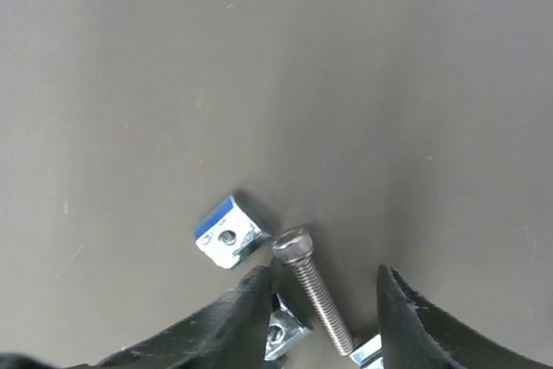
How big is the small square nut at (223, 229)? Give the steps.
Real span ≈ 1.9 cm
Opposite edges: (209, 215), (247, 255)
Span in pixels = √((247 - 209)² + (255 - 215)²) = 55 px
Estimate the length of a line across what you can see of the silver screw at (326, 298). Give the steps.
Real span ≈ 4.4 cm
Opposite edges: (284, 232), (350, 335)
Span in pixels = √((350 - 284)² + (335 - 232)²) = 122 px
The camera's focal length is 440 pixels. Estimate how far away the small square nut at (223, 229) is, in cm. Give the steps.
Distance = focal length · real span / span in pixels = 440 · 1.9 / 55 = 15.2 cm
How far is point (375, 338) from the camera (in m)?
0.152
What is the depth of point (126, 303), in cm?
15.8
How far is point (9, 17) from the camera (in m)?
0.131
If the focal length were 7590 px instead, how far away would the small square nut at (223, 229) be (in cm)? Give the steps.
Distance = focal length · real span / span in pixels = 7590 · 1.9 / 55 = 262.2 cm
